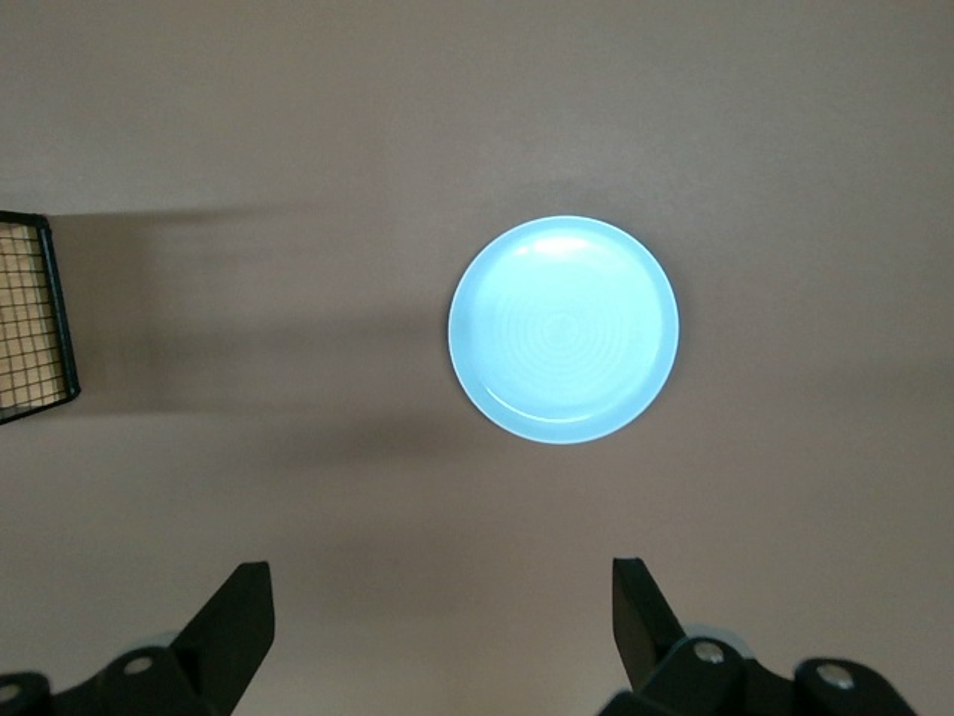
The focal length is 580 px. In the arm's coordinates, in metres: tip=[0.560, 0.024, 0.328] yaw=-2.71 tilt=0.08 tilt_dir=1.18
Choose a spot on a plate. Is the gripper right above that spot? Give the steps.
Plate: at (564, 321)
Where the gripper would land: (486, 365)
Offset right in the picture: about 0.065 m
Offset up in the picture: about 0.036 m
Picture right, in the arm's axes = (cos(yaw), sin(yaw)) = (cos(-2.71), sin(-2.71)) = (-0.908, -0.418)
Picture up, in the arm's axes = (-sin(yaw), cos(yaw)) = (0.418, -0.908)
Move = offset right * picture right + offset up * picture up = 0.065 * (-0.908, -0.418) + 0.036 * (0.418, -0.908) = (-0.044, -0.060) m
Goal = tip + move = (0.560, 0.024) + (-0.044, -0.060) = (0.516, -0.036) m
Length of the move = sqrt((-0.044)^2 + (-0.060)^2) = 0.074 m
Lined up (within 0.02 m)? 0.074 >= 0.02, so no
